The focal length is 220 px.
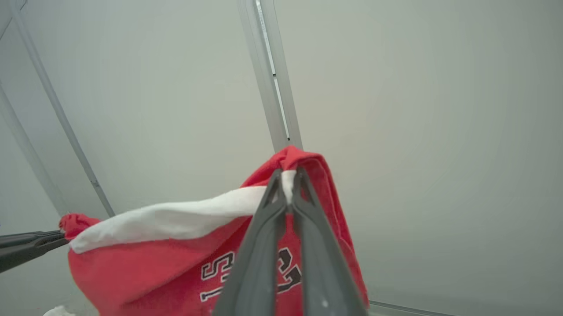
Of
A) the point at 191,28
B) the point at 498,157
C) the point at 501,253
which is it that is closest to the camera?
the point at 498,157

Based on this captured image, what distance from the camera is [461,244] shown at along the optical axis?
463 mm

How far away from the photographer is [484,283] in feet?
1.54

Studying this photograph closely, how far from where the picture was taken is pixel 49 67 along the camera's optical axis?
86.1 cm

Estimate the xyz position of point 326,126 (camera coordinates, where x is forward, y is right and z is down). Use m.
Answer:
(0.494, 0.103, -0.071)

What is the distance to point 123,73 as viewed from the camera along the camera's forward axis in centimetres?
69.4

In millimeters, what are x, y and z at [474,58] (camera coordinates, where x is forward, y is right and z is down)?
(351, 325, -167)

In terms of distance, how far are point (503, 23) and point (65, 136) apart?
1518 millimetres

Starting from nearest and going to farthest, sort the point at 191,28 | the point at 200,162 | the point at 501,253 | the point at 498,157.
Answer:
the point at 498,157
the point at 501,253
the point at 191,28
the point at 200,162

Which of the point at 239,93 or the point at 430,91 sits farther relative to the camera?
the point at 239,93

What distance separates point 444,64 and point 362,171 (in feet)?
0.83

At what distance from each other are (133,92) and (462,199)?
950 millimetres

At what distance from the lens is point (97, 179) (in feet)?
3.34

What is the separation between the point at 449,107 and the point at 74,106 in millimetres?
1283

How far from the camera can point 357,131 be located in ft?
1.54

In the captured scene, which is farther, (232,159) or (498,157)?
(232,159)

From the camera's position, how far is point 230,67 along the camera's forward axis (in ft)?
1.76

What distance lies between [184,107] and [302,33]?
40.0 cm

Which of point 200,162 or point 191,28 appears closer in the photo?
point 191,28

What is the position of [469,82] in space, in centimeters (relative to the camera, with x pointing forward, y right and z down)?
(36.5, 32.6, -13.0)

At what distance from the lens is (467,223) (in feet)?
1.46

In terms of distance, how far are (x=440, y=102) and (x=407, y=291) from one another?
1.599ft

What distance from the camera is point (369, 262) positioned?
577 mm
